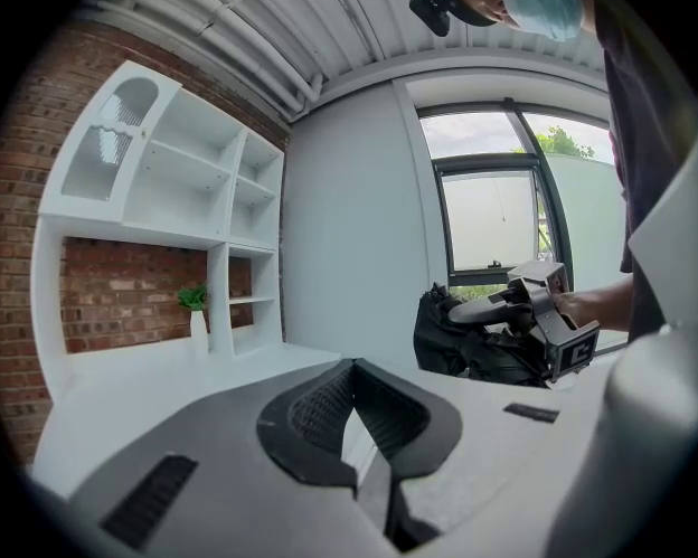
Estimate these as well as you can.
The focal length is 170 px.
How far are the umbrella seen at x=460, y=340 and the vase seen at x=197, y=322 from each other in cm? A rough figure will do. Roughly 95 cm.
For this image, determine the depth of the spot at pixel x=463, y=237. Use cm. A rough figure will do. Around 113 cm.
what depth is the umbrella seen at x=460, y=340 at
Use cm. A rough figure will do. Looks like 20 cm.
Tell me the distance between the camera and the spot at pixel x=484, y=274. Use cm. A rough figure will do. That's 96 cm.
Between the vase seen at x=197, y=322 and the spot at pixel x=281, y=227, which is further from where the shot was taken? the spot at pixel x=281, y=227
